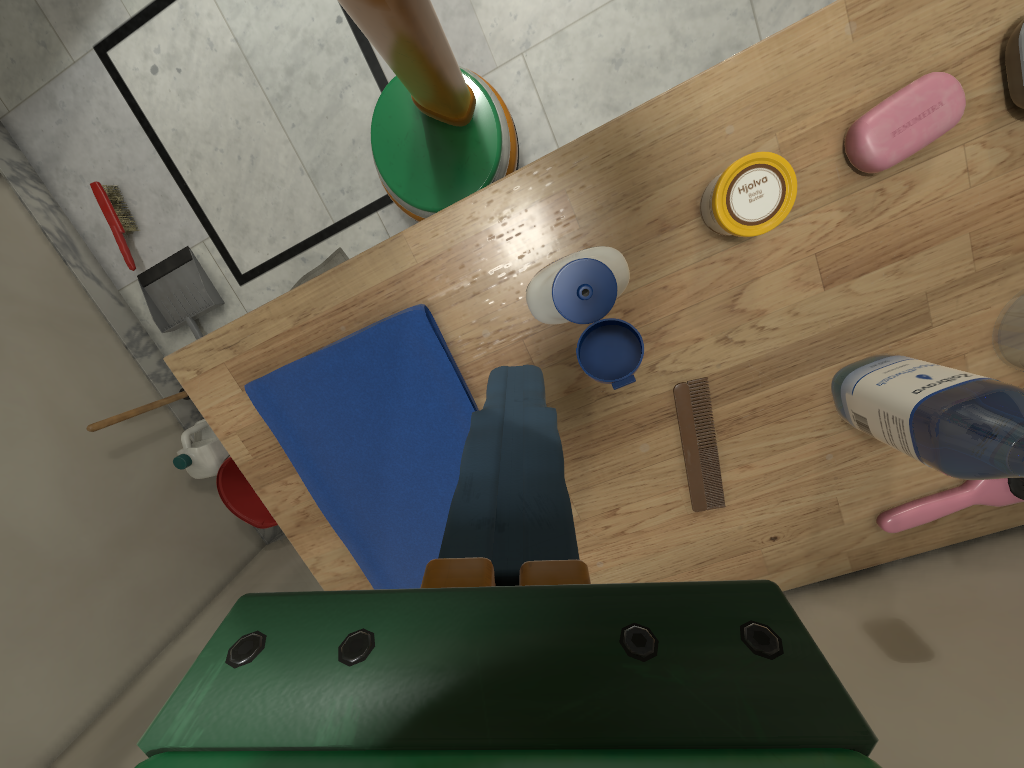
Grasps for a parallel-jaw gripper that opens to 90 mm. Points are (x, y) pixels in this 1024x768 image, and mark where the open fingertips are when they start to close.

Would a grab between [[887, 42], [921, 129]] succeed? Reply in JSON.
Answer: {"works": false, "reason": "finger_hits_object"}

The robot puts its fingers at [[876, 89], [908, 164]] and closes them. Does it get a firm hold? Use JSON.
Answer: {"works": true}

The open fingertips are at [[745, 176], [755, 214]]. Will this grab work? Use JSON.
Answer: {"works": false, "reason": "too_narrow"}

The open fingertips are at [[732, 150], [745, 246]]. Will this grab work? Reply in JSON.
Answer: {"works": true}

